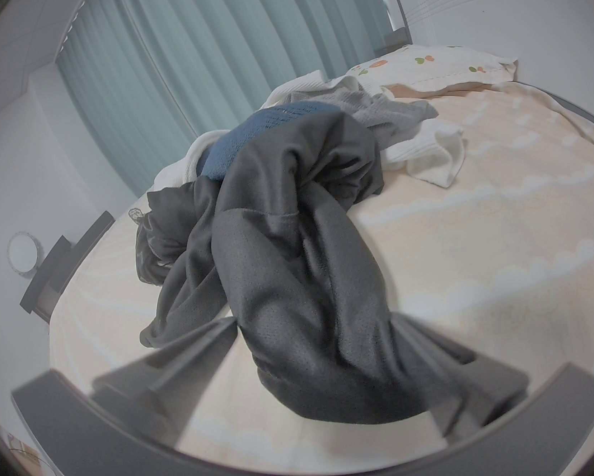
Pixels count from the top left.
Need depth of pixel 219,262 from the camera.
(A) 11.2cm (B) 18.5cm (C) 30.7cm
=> A
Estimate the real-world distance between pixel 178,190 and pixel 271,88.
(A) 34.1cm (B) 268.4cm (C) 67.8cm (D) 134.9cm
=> D
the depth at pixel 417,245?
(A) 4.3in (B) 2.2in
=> A
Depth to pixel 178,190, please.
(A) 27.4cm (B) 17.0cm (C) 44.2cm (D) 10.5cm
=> B
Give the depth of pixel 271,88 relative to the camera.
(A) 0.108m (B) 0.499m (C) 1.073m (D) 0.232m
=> C
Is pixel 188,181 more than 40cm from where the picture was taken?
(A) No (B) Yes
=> A
